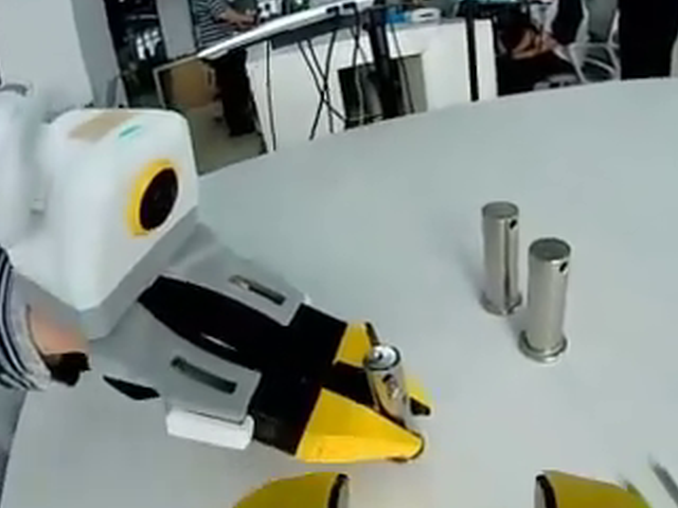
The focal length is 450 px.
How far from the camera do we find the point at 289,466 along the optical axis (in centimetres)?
19.8

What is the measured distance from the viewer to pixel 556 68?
2141mm

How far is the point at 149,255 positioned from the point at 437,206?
0.891 ft

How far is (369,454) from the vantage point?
15.4 centimetres

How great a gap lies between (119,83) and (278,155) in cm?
418.7

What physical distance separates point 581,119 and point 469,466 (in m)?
0.51

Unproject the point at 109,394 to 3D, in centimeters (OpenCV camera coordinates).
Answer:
(-16.1, 9.1, 26.6)

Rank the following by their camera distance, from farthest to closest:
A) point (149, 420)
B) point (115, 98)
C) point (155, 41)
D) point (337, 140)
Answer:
point (155, 41) → point (115, 98) → point (337, 140) → point (149, 420)

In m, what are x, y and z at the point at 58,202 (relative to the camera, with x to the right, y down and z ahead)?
(-0.088, -0.017, 0.119)

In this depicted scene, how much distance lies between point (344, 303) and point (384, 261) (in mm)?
50

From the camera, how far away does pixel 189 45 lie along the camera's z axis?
418.7 cm

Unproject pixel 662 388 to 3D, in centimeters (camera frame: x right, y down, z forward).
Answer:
(15.9, 6.7, 17.4)

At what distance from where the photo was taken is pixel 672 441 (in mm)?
149

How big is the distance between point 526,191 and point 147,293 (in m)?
0.32

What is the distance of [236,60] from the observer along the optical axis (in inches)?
146.78

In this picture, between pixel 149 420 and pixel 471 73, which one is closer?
pixel 149 420

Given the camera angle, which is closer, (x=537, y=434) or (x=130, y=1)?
(x=537, y=434)

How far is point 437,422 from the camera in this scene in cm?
20.0

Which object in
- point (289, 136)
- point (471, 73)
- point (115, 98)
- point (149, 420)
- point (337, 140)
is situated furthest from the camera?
point (115, 98)

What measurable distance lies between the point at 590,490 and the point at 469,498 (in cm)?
9.6

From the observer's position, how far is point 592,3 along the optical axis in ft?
6.41

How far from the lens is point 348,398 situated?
6.67 inches

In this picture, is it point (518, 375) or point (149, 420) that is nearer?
point (518, 375)
